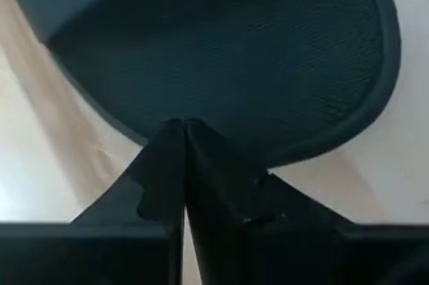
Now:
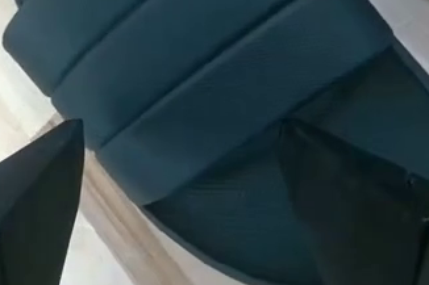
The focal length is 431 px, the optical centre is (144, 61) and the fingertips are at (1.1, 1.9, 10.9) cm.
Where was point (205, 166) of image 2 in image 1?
out of view
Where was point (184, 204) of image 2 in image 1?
[87, 51]
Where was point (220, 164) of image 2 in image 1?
[118, 9]
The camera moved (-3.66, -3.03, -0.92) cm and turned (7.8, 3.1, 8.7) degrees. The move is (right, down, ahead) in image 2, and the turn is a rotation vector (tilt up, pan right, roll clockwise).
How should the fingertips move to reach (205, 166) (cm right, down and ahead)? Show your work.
Same point in image 1: out of view, so can't triangulate
Depth by eye ≈ 12.0 cm
Right of the camera = (x - centre x) * depth / focal length = (205 - 144) * 12.0 / 431 = 1.7 cm
Down from the camera = (y - centre y) * depth / focal length = (166 - 61) * 12.0 / 431 = 2.9 cm
Offset = (right, down, depth) - fingertips = (1.7, 2.9, 12.0) - (1.1, 1.9, 10.9) = (0.6, 1.0, 1.1) cm
Would the fingertips close on that exact spot? maybe
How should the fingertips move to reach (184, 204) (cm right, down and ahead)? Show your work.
Same point in image 1: (87, 51)
Lens distortion: small
With the camera's turn undone = (87, 51) rotated by (-7.8, -3.1, -8.7) degrees = (66, 121)
Shift in x = 66 - 184 = -118 px
Pixels from centre = 66 - 144 = -78 px
Depth = (focal length * move right - pixels from centre * move ahead) / shift = (431 * (-3.66) - (-78) * (-0.92)) / (-118) = (-1577.46 - 71.76) / (-118) = -1649.22 / (-118) = 14.0 cm
Right of the camera = (x - centre x) * depth / focal length = (184 - 144) * 14.0 / 431 = 1.3 cm
Down from the camera = (y - centre y) * depth / focal length = (204 - 61) * 14.0 / 431 = 4.6 cm
Offset = (right, down, depth) - fingertips = (1.3, 4.6, 14.0) - (1.1, 1.9, 10.9) = (0.2, 2.7, 3.1) cm
Would the fingertips close on that exact spot? no
